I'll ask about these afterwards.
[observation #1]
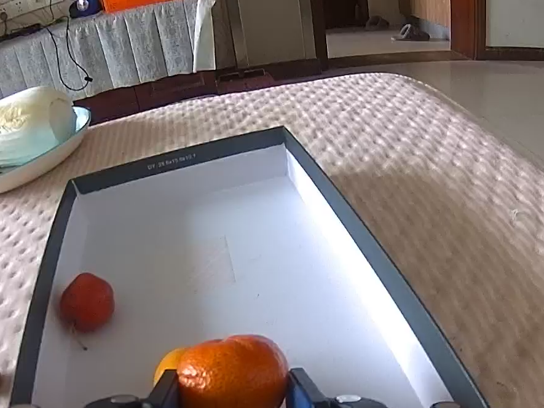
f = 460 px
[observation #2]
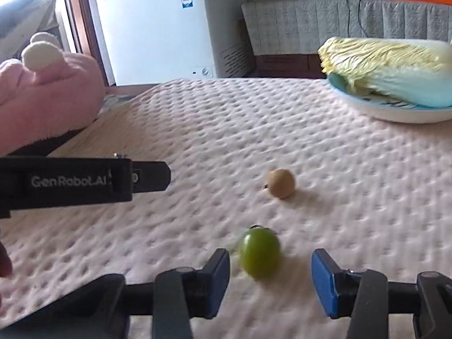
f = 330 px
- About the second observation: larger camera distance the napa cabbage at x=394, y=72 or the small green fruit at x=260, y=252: the napa cabbage
